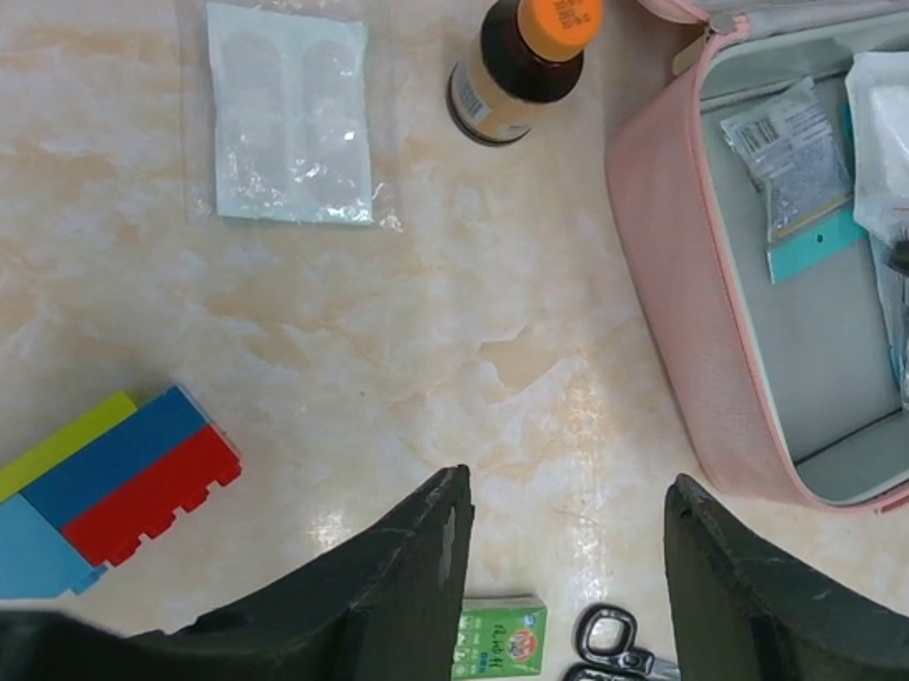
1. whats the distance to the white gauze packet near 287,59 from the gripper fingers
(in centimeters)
26.2
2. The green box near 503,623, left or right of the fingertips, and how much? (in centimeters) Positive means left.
2.7
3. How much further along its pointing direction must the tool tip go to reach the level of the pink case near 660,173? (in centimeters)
20.8
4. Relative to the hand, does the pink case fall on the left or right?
right
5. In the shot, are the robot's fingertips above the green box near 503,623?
yes
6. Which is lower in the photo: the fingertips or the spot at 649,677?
the spot at 649,677
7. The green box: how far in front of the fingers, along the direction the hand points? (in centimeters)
5.7
